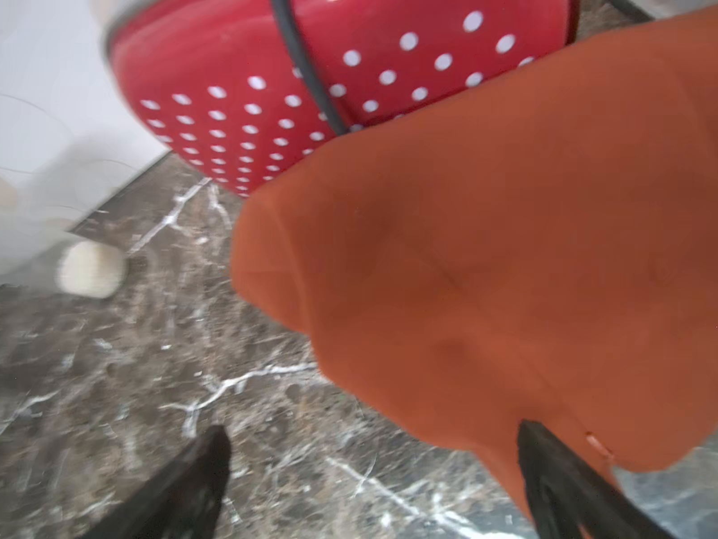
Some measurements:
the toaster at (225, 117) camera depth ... 16.9 centimetres.
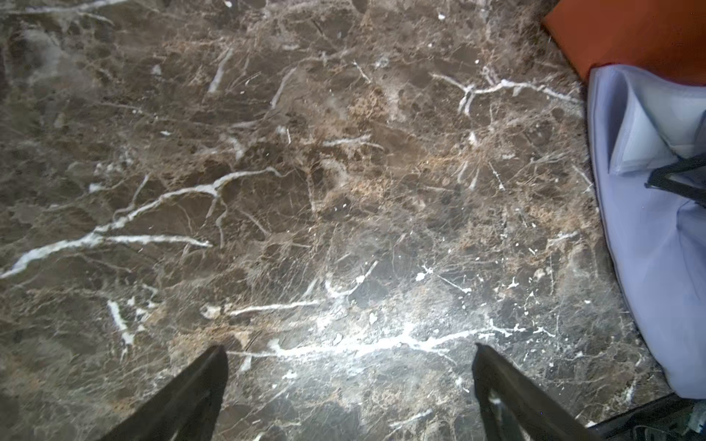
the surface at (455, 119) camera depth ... 26.0 centimetres.
